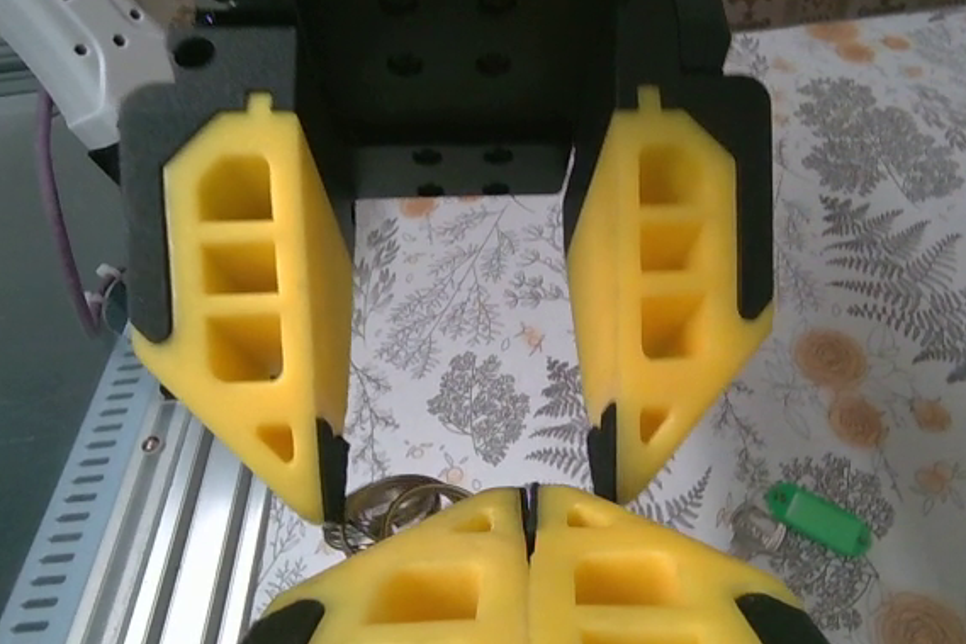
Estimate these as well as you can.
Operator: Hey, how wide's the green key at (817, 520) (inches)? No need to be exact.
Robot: 1
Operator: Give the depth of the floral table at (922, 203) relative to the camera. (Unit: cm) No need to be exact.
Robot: 45
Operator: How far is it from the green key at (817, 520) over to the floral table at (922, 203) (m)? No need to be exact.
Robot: 0.25
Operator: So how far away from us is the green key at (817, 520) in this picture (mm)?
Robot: 319
